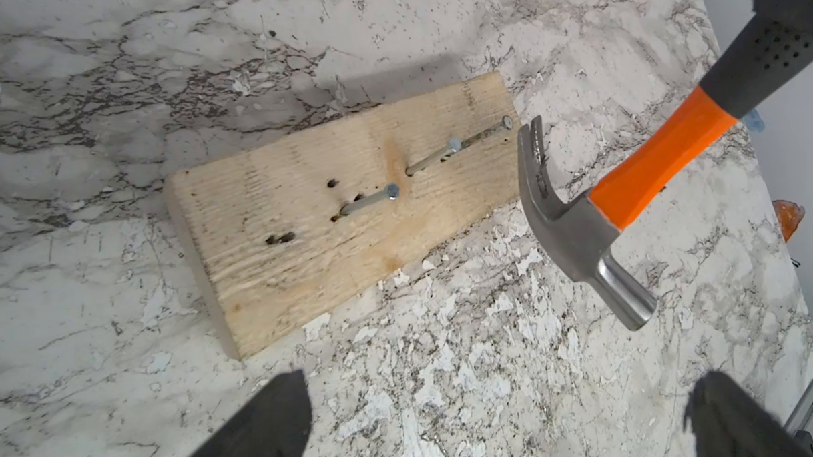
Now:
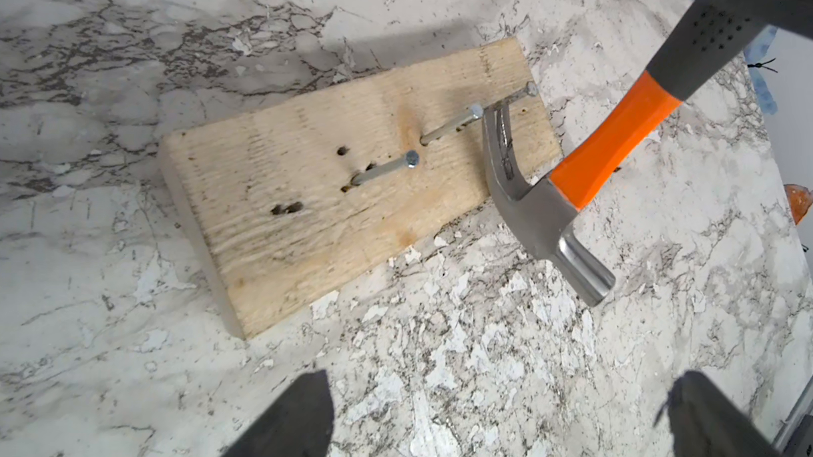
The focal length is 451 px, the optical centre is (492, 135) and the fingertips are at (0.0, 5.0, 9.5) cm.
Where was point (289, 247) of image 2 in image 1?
[282, 273]
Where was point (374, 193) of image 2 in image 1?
[362, 222]
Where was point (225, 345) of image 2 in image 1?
[224, 366]
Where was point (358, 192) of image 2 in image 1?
[347, 221]
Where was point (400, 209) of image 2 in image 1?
[387, 236]
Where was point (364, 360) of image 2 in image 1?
[354, 379]
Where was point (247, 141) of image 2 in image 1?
[244, 177]
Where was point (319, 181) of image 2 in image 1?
[310, 212]
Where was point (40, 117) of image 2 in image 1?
[58, 159]
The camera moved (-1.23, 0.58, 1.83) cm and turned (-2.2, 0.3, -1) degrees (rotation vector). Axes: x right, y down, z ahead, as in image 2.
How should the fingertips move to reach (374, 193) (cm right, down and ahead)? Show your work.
In image 1: (362, 222)
Lens distortion: small
Corrected for the turn = (362, 222) rotated by (2.2, -0.3, 1) degrees = (359, 202)
Disparity in x = 359 - 374 = -15 px
Pixels from centre = 359 - 492 = -133 px
Depth = (focal length * move right - pixels from centre * move ahead) / disparity = (451 * (-1.23) - (-133) * 1.83) / (-15) = (-554.73 - (-243.39)) / (-15) = -311.34 / (-15) = 20.8 cm
Right of the camera ≈ -5.5 cm
Down from the camera ≈ 2.5 cm
From the fingertips = (right, down, depth) - fingertips = (-5.5, 2.5, 20.8) - (0.0, 5.0, 9.5) = (-5.5, -2.5, 11.3) cm
Between the fingers? no
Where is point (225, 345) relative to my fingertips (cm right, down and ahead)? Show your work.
In image 1: (224, 366)
Lens distortion: small
Corrected for the turn = (224, 366) rotated by (2.2, -0.3, 1) degrees = (222, 341)
Disparity in y = 341 - 345 = -4 px, too small to triangulate
Depth ≈ 19.7 cm
Right of the camera ≈ -11.7 cm
Down from the camera ≈ 8.6 cm
From the fingertips = (right, down, depth) - fingertips = (-11.7, 8.6, 19.7) - (0.0, 5.0, 9.5) = (-11.7, 3.6, 10.2) cm
Between the fingers? no
